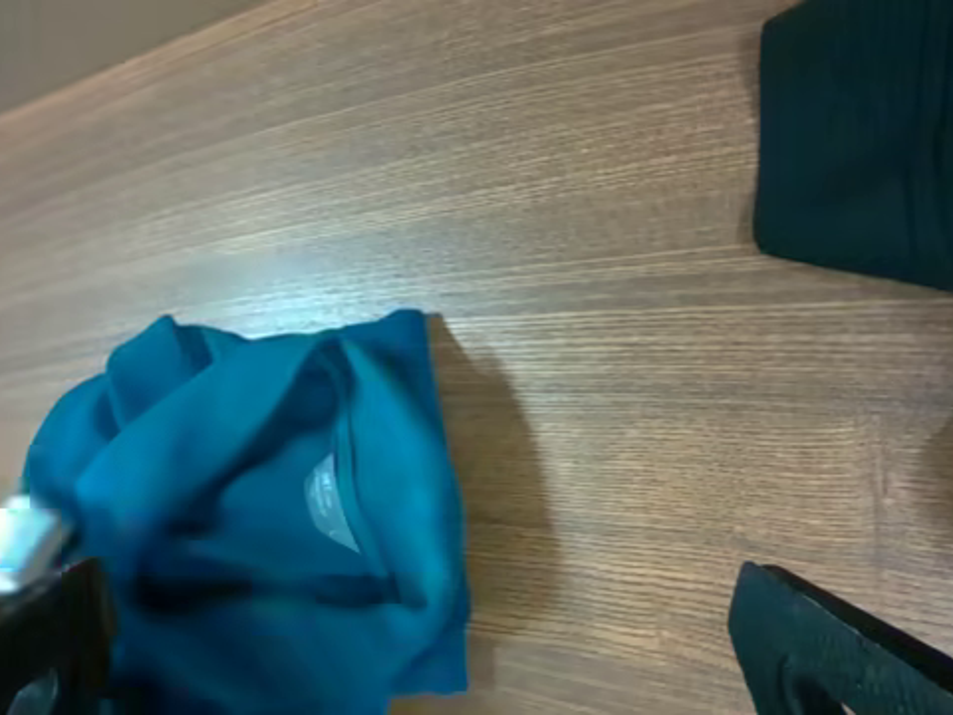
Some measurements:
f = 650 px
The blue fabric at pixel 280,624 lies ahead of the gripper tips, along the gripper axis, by 14 cm.
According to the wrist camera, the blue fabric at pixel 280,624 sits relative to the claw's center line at 16 cm down.
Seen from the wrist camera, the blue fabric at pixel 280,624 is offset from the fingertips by 7 cm to the left.
